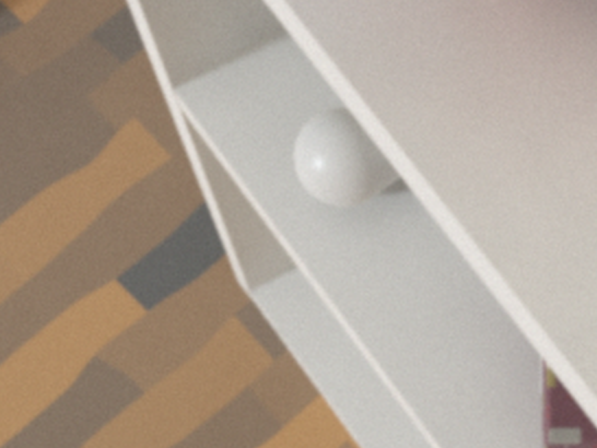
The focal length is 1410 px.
The photo places the bulb @ x=342, y=160 at a depth of 48.4 cm.
The z-distance from the camera to the spot at pixel x=519, y=361 is 48.2 cm.
Along the camera's viewing axis, the spot at pixel x=300, y=285 is 72.6 cm out.
The estimated depth of the spot at pixel x=206, y=68 from the camera is 53.9 cm.
The spot at pixel x=265, y=123 lies at a distance from the bulb @ x=342, y=160 of about 5.4 cm.
Of the spot at pixel x=265, y=123 and the spot at pixel x=324, y=320, the one in front from the camera's view is the spot at pixel x=265, y=123.
